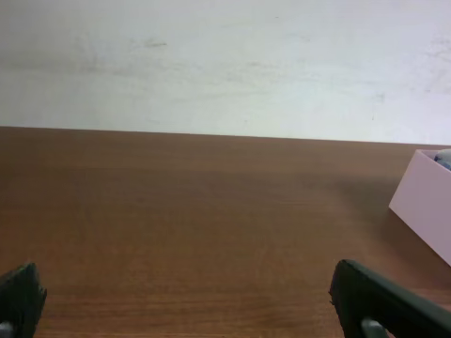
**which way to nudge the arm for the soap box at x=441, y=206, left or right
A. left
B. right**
B.

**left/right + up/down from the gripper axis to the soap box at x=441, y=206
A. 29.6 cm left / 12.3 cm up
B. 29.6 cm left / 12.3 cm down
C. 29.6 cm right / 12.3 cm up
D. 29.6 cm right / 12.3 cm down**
D.

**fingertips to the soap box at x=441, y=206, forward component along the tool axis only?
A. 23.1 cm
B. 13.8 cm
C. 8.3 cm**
A.

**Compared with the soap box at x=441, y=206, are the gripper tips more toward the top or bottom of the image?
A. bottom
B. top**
A.

